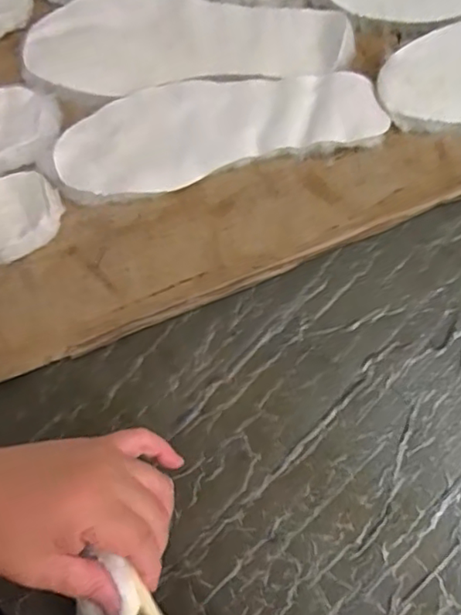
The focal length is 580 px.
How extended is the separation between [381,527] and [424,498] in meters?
0.037

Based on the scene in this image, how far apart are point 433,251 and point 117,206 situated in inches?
10.21

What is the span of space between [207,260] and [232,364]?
8.7 centimetres

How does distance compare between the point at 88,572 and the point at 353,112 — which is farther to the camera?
the point at 353,112

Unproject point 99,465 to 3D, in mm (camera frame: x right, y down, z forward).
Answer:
(-70, 88, 314)

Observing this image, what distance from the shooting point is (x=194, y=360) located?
0.457 m

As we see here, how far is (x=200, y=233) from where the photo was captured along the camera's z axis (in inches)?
19.17

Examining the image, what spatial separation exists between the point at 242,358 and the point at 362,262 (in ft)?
0.405

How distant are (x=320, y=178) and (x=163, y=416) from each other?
0.232 m

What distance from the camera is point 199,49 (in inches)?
20.92

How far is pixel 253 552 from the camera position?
39.5 cm

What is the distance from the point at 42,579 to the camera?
302 millimetres

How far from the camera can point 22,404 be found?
0.466 meters

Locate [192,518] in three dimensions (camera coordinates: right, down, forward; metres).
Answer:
(-0.027, 0.157, 0.410)

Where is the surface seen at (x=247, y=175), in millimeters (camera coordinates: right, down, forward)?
(17, -103, 495)

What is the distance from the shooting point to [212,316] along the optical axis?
470mm

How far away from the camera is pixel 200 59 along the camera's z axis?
1.737 feet

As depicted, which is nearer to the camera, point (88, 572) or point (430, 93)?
point (88, 572)

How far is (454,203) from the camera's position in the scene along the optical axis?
1.537 ft

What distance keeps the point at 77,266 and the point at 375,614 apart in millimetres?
354
